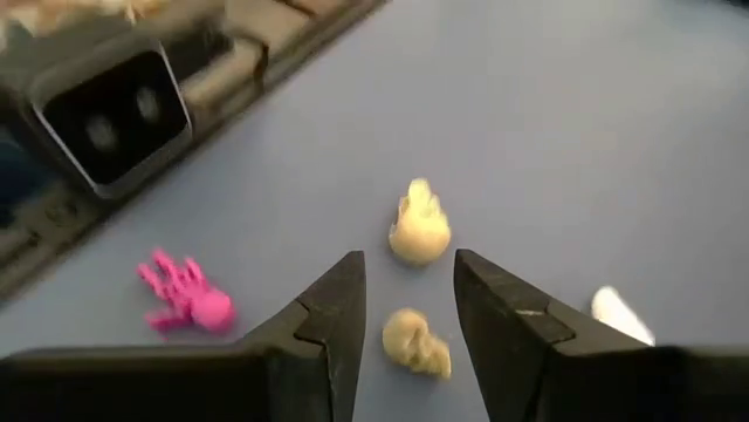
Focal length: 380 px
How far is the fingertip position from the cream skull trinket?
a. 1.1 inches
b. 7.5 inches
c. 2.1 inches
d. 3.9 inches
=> a.
